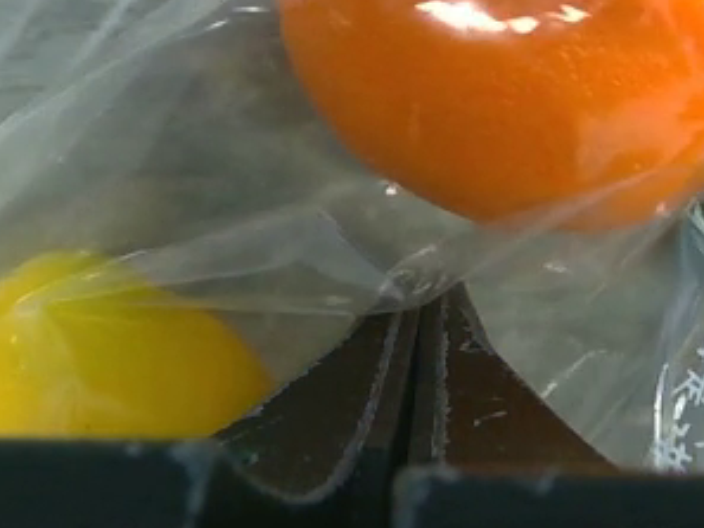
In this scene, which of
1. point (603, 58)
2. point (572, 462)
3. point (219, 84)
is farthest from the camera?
point (219, 84)

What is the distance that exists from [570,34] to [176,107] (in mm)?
72

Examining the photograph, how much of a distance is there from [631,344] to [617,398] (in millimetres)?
13

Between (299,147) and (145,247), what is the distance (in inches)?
1.18

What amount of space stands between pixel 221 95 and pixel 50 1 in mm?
29

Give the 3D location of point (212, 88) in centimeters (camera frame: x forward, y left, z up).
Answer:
(15.2, 2.2, 2.9)

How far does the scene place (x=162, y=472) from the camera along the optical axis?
0.035m

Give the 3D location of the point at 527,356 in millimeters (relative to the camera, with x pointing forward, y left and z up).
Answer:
(186, -35, -18)

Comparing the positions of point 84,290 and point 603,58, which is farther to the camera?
point 84,290

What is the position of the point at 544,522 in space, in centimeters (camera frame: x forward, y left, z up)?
(3.2, -0.7, -0.9)

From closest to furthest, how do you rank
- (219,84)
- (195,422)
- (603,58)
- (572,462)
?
(572,462)
(603,58)
(195,422)
(219,84)

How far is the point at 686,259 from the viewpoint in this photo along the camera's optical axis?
17.5 cm

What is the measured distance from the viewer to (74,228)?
151mm

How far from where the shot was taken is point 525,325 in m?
0.182

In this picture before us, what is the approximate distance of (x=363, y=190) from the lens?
16.1cm

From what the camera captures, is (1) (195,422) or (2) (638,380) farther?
(2) (638,380)

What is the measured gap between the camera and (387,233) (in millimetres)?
163

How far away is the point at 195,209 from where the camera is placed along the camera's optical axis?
0.515ft

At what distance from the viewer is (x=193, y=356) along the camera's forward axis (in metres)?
0.137

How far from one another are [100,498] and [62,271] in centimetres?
11.6

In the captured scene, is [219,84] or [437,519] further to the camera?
[219,84]

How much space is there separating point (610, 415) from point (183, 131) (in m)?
0.105

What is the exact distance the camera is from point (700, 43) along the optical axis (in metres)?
0.101
